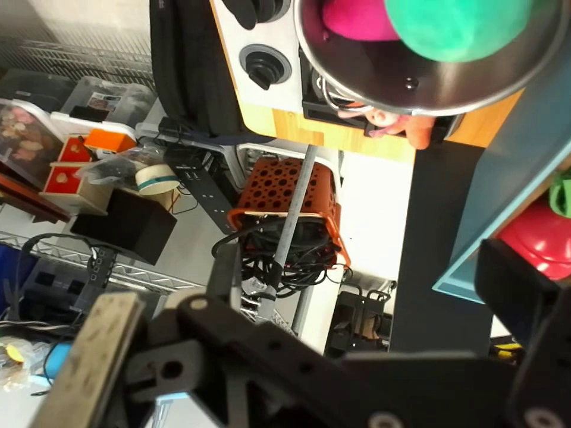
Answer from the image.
Q1. Need depth of the spot at [166, 335] from the camera.
A1. 10.5 centimetres.

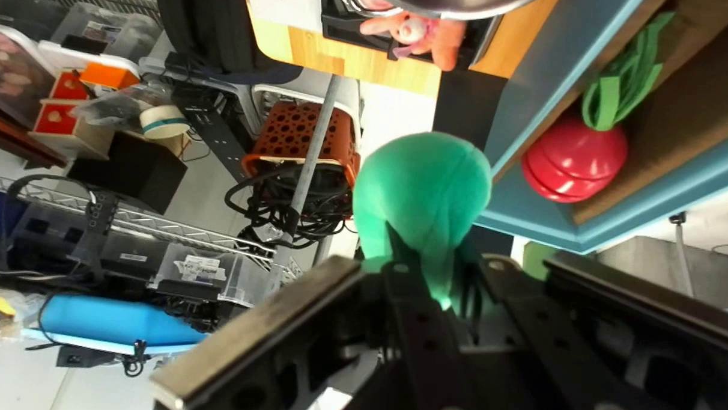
Q2. Need depth of the spot at [122, 132] from the camera.
A2. 118.5 centimetres.

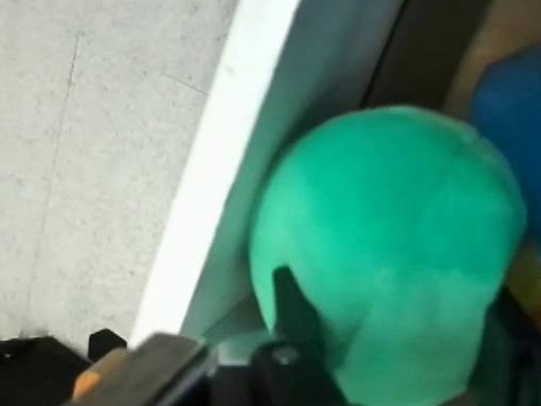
Q3. Need depth of the spot at [439, 349] from the camera.
A3. 14.6 centimetres.

